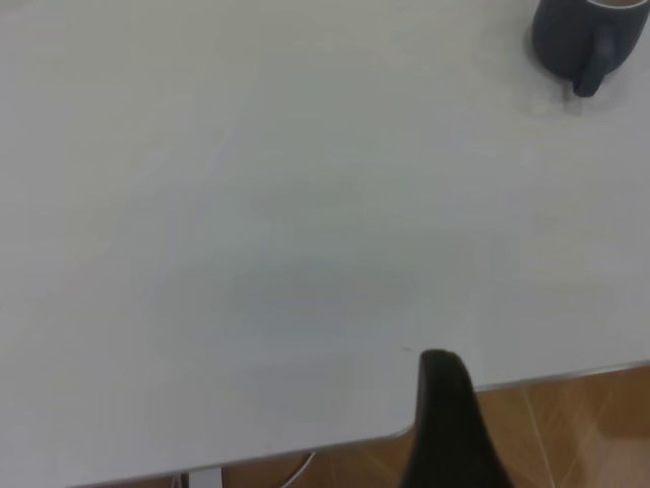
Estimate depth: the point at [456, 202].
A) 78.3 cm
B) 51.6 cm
B
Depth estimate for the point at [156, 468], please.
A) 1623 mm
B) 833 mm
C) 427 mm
C
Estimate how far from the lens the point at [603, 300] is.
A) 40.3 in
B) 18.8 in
B
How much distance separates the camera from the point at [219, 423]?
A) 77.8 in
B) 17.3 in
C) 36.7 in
B
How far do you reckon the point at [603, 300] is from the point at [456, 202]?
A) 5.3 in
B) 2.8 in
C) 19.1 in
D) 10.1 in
A
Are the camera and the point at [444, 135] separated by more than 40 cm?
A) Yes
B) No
A
